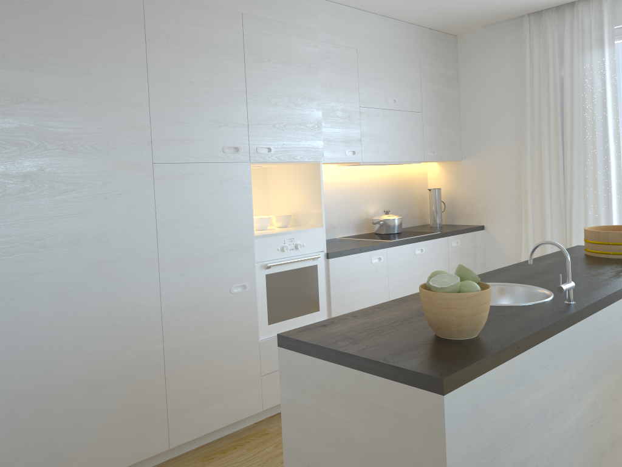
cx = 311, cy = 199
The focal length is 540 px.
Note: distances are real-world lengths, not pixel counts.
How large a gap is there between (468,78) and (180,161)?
3.14 meters

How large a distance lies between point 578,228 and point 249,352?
274 cm

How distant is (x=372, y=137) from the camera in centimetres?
414

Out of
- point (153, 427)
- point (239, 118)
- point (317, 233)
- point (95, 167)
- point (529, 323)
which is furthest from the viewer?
point (317, 233)

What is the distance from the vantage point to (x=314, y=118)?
345cm

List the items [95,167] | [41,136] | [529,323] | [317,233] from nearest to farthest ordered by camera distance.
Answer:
[529,323] → [41,136] → [95,167] → [317,233]

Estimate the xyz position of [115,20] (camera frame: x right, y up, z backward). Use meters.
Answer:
(-0.93, 0.85, -2.56)

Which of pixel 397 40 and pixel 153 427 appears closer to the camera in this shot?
pixel 153 427

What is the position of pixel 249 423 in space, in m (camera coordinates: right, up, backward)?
(-0.37, -1.32, -3.18)

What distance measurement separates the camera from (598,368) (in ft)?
6.21

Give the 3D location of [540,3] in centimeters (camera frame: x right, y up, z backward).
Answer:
(177, 151, -415)

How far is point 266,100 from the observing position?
3.18 m

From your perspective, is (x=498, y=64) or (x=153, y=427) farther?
(x=498, y=64)

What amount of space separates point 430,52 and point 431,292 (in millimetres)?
3601

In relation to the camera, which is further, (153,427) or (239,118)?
(239,118)

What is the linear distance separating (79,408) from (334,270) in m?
1.71

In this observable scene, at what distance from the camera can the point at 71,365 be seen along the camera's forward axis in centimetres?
241

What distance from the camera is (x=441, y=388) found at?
124 cm

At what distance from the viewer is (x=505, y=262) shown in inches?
187

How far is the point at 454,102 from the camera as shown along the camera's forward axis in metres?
4.94

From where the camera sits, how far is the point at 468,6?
414cm

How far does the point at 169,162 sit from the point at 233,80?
62 cm

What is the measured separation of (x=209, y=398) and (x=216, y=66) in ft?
5.90
